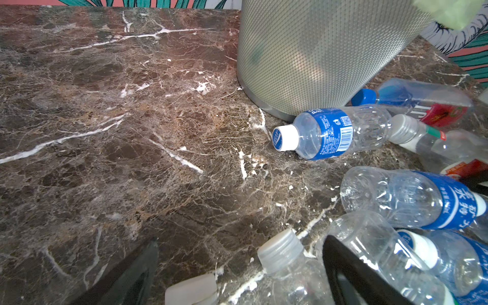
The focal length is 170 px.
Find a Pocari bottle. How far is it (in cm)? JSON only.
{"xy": [329, 132], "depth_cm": 20.3}
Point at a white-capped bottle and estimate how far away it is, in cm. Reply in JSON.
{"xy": [365, 232], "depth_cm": 16.1}
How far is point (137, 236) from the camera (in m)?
0.177
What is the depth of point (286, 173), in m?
0.237
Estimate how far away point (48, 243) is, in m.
0.163
